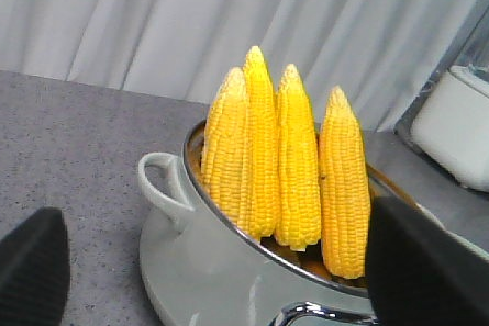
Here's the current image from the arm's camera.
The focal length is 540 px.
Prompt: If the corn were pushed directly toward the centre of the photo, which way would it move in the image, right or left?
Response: left

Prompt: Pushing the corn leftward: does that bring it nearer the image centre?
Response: yes

